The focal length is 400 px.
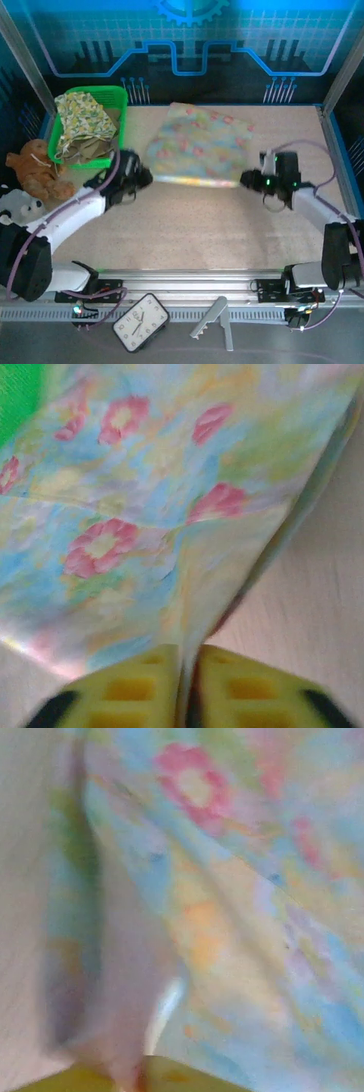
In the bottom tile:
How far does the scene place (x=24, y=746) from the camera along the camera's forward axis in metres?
0.238

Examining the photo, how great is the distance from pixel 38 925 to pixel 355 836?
1.032 ft

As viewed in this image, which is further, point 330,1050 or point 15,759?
point 330,1050

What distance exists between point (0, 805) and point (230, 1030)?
188mm

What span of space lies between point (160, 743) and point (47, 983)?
7.12 inches

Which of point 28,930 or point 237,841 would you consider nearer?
point 28,930

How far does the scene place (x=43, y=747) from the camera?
0.809 feet

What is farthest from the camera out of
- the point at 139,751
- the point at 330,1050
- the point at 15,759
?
the point at 330,1050

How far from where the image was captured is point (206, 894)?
267 millimetres

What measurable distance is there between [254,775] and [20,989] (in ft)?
0.806

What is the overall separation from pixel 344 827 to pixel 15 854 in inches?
11.98

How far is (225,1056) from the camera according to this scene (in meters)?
0.229

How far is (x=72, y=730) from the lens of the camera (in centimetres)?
25.6

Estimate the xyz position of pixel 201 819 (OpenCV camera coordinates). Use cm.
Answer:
(1.2, -6.3, 28.6)

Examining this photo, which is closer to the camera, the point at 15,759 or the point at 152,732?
the point at 15,759

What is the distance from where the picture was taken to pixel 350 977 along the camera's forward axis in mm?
336

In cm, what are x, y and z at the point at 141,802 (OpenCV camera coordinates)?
(-2.6, -6.8, 25.7)

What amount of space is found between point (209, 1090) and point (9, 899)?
0.179 metres

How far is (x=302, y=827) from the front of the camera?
36.0cm

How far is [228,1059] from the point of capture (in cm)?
23.0

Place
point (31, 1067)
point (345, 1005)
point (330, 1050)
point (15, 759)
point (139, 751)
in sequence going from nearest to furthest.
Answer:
1. point (31, 1067)
2. point (15, 759)
3. point (139, 751)
4. point (330, 1050)
5. point (345, 1005)

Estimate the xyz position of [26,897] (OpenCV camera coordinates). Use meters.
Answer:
(-0.089, -0.007, 0.220)

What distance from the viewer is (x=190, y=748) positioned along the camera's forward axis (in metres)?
0.300
